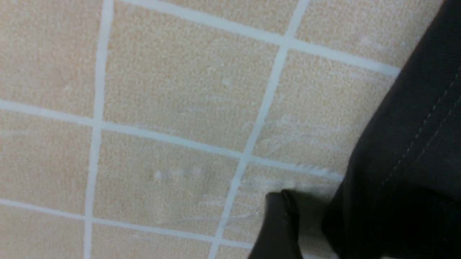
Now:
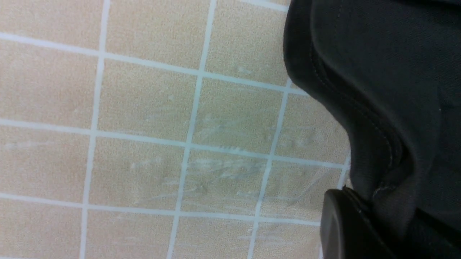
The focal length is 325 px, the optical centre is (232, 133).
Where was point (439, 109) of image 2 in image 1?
out of view
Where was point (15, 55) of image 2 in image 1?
out of view
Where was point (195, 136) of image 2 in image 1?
[259, 146]
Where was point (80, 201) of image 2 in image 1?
[82, 213]
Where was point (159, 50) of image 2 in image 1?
out of view
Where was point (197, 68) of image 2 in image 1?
[282, 32]
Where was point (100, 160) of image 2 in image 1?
[109, 164]
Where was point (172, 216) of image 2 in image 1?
[209, 243]
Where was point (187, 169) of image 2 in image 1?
[239, 188]
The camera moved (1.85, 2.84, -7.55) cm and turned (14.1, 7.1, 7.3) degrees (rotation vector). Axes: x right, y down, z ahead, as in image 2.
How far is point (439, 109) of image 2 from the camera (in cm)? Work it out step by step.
In image 1: out of view, so can't triangulate
Depth by eye ≈ 18.5 cm
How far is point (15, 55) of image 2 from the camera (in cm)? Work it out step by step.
In image 1: out of view, so can't triangulate
Depth by eye ≈ 15.4 cm
